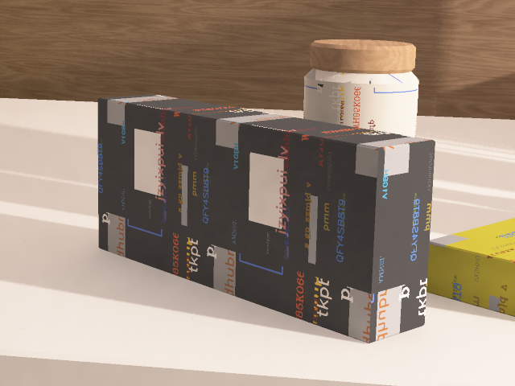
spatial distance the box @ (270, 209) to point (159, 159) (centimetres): 8.5
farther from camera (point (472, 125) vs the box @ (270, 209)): point (472, 125)
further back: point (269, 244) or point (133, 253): point (133, 253)
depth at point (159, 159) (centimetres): 55.0
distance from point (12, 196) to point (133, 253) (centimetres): 18.8
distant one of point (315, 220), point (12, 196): point (12, 196)
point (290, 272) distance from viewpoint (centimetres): 48.8
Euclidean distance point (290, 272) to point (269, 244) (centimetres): 1.7
